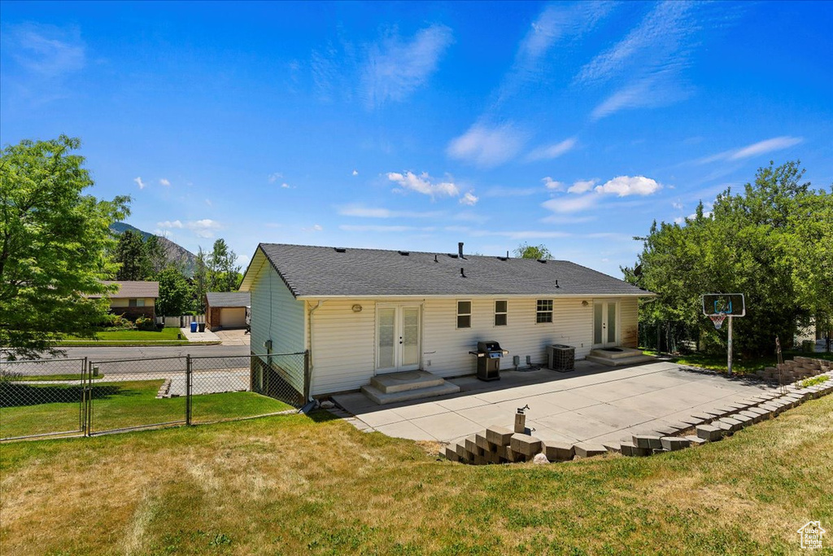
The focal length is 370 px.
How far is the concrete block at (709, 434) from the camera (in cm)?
546.5
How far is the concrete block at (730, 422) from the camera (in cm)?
586.3
